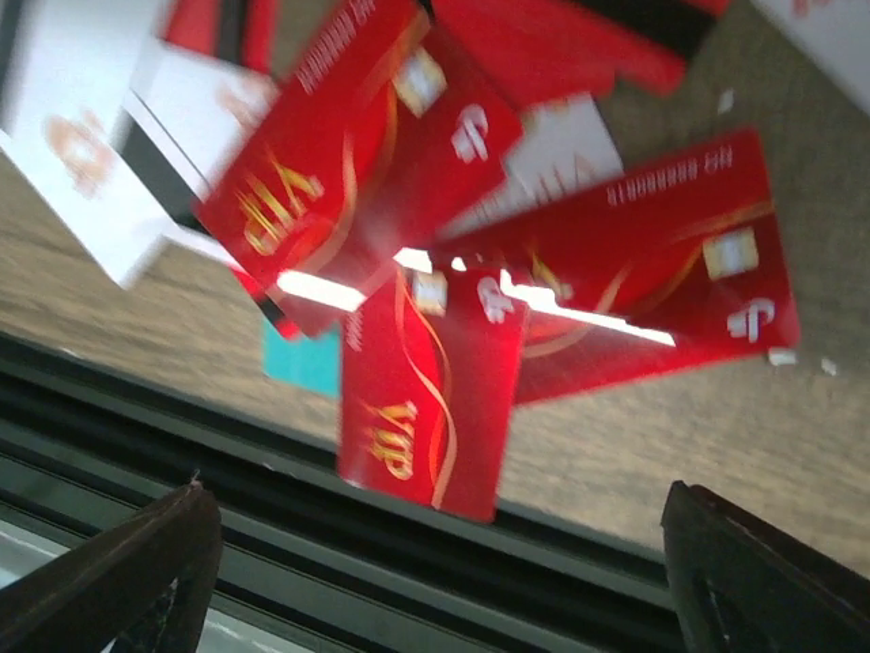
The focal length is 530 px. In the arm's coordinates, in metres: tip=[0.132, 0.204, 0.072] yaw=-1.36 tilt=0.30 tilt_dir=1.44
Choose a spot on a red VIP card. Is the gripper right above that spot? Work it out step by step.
Red VIP card: at (430, 347)
Going straight down, the gripper lands at: (500, 380)
Error right in the image ≈ -0.020 m
Error up in the image ≈ 0.007 m
Image right, in the arm's axes = (cos(yaw), sin(yaw)) = (cos(-1.36), sin(-1.36)) = (0.209, -0.978)
Image up, in the arm's axes = (-sin(yaw), cos(yaw)) = (0.978, 0.209)
Move = error right · image right + error up · image up = -0.020 · (0.209, -0.978) + 0.007 · (0.978, 0.209) = (0.003, 0.021) m
Goal = tip + move = (0.132, 0.204) + (0.003, 0.021) = (0.135, 0.225) m
Distance to move = √(0.003² + 0.021²) = 0.021 m
Lined up (within 0.02 m)? 0.021 ≥ 0.02, so no
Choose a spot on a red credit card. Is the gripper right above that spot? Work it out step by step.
Red credit card: at (545, 51)
Going straight down, the gripper lands at: (500, 380)
Error right in the image ≈ 0.007 m
Error up in the image ≈ 0.082 m
Image right, in the arm's axes = (cos(yaw), sin(yaw)) = (cos(-1.36), sin(-1.36)) = (0.209, -0.978)
Image up, in the arm's axes = (-sin(yaw), cos(yaw)) = (0.978, 0.209)
Move = error right · image right + error up · image up = 0.007 · (0.209, -0.978) + 0.082 · (0.978, 0.209) = (0.082, 0.010) m
Goal = tip + move = (0.132, 0.204) + (0.082, 0.010) = (0.214, 0.214) m
Distance to move = √(0.082² + 0.010²) = 0.083 m
Lined up (within 0.02 m)? 0.083 ≥ 0.02, so no
